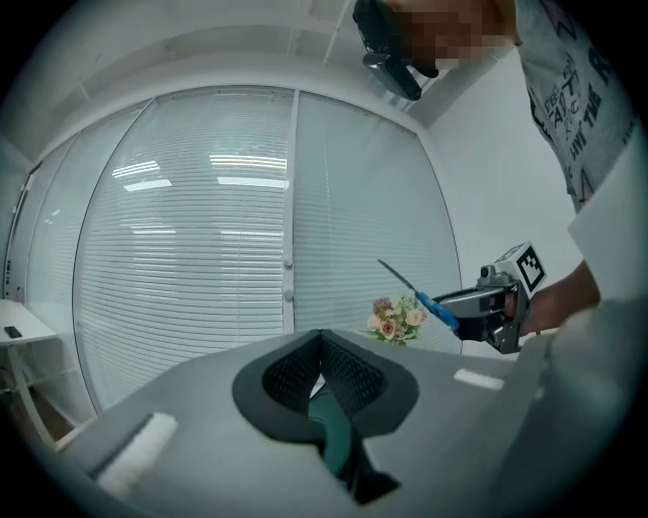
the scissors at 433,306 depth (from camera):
18.1 centimetres
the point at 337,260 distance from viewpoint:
58.9 centimetres
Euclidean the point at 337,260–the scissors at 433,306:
42.3 centimetres
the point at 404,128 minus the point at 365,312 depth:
44.0 centimetres
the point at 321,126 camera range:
72.1 centimetres
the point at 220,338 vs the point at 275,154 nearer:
The point at 220,338
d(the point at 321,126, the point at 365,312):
99.7 centimetres
